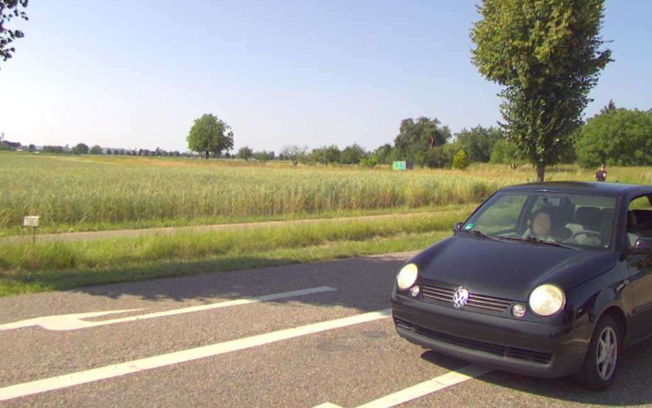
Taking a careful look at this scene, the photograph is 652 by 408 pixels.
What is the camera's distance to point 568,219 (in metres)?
6.40

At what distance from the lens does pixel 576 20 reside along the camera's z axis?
19.8 meters

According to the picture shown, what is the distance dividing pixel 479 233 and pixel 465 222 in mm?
414

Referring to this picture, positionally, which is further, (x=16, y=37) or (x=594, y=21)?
(x=594, y=21)

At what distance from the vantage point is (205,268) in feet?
30.3

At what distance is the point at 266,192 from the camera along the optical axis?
66.5ft

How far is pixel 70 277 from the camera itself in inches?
319

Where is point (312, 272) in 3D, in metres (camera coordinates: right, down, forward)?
(-0.22, 0.97, 9.37)

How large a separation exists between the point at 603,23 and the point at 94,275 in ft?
60.4

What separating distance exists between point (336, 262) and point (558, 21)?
43.1 feet

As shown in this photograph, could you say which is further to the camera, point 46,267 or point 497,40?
point 497,40

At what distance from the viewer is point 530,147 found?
21.5m

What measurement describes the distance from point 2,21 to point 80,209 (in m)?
7.09

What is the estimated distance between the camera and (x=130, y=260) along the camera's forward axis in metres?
10.6

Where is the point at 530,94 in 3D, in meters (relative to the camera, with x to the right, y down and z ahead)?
(6.67, -3.48, 21.12)

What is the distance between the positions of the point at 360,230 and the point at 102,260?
6.92 metres

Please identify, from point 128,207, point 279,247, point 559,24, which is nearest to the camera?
point 279,247

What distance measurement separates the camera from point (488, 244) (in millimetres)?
5232

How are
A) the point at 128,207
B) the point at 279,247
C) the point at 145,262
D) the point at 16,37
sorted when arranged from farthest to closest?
the point at 128,207 → the point at 279,247 → the point at 145,262 → the point at 16,37

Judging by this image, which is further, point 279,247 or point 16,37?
point 279,247

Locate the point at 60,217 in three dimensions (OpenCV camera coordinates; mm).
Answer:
(-6732, 333, 15311)

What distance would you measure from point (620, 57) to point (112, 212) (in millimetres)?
17344

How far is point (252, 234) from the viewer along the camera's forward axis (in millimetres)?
13212
